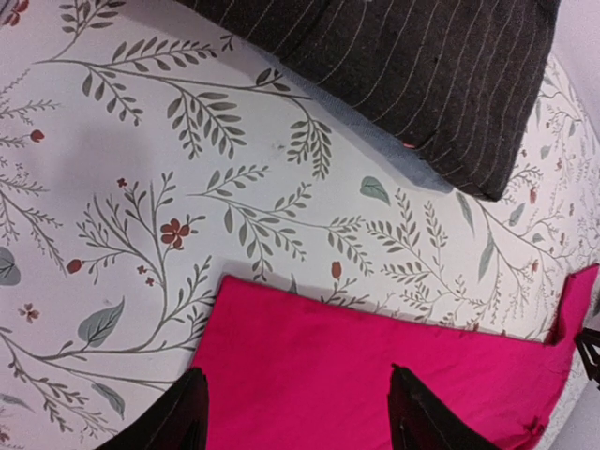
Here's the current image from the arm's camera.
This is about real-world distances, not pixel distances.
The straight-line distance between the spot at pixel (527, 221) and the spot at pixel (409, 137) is 19.6 centimetres.
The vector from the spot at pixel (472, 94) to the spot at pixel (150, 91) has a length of 15.3 centimetres.
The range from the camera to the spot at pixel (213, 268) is 14.5 centimetres.
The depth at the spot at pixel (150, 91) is 12.3 centimetres.
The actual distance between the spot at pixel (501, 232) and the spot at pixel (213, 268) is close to 21.9 centimetres.
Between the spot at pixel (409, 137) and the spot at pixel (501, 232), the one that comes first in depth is the spot at pixel (409, 137).
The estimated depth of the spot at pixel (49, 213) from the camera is 11.3 centimetres.
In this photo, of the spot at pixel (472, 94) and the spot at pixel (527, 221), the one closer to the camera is the spot at pixel (472, 94).
